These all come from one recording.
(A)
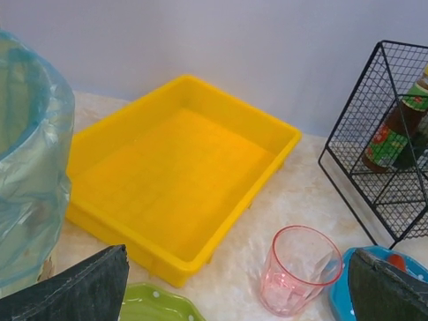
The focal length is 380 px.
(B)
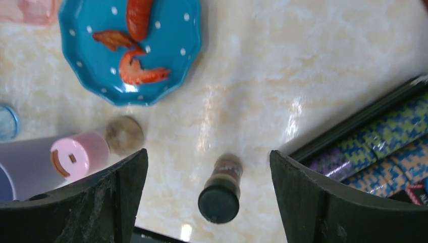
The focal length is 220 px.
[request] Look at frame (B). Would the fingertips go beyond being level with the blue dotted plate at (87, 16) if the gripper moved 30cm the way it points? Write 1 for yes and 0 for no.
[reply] 1
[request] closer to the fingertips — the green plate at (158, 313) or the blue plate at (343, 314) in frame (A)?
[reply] green plate
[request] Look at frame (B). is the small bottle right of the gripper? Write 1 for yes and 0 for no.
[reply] 1
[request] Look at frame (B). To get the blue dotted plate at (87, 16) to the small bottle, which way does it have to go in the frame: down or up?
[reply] down
